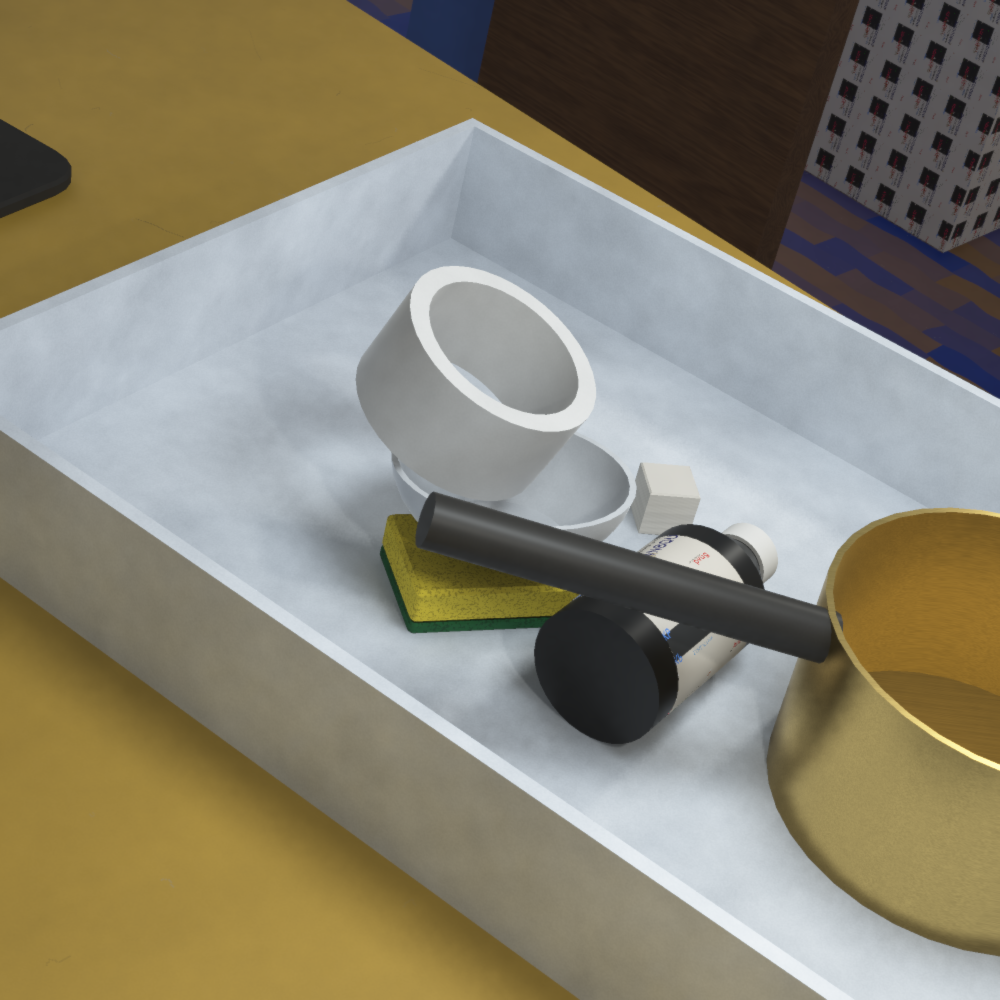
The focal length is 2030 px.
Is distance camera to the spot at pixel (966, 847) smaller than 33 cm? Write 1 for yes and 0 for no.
0
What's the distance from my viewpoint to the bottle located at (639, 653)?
81.9 cm
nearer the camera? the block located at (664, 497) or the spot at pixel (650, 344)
the block located at (664, 497)
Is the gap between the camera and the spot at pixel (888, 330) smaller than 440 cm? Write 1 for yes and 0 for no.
1
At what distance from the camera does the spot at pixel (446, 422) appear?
85.0 cm
